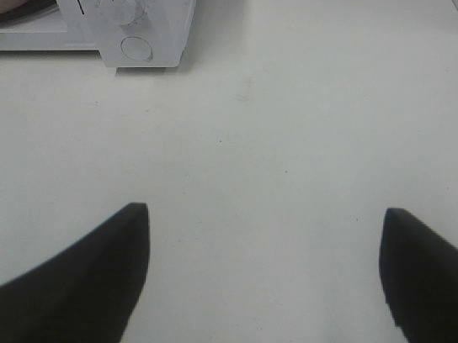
Horizontally, the round button is offset from the gripper to the left.
The approach depth from the fingertips to the round button is about 39.5 centimetres.
